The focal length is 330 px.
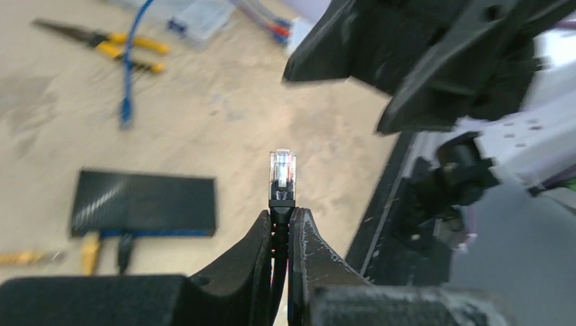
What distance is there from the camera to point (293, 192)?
0.14 m

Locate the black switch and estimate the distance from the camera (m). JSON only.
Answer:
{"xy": [144, 201], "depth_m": 0.354}

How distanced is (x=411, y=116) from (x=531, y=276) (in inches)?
24.29

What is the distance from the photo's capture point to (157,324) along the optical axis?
0.03 meters

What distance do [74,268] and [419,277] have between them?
1.389 ft

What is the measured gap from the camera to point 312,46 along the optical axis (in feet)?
0.57

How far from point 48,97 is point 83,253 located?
0.667 ft

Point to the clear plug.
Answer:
[282, 174]

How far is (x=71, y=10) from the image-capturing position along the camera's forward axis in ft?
1.58

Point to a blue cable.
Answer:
(128, 52)

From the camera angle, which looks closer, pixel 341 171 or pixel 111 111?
pixel 111 111

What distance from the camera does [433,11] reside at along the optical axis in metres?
0.18

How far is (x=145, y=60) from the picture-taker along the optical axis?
0.48 m

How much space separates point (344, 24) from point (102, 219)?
289mm

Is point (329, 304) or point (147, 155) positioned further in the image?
point (147, 155)

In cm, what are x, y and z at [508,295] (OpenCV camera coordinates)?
(36.8, 22.1, 52.8)

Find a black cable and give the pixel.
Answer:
(280, 230)

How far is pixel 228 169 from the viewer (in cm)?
44.7

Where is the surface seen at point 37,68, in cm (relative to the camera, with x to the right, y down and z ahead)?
(-30.6, -11.5, 41.5)

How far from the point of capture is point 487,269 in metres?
0.54
